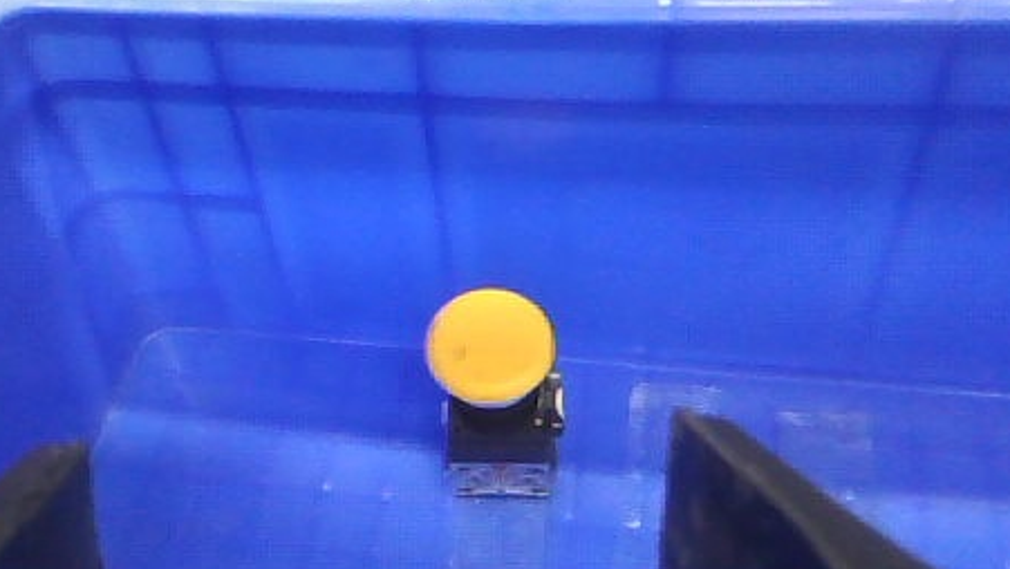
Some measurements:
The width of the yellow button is 3.8 cm.
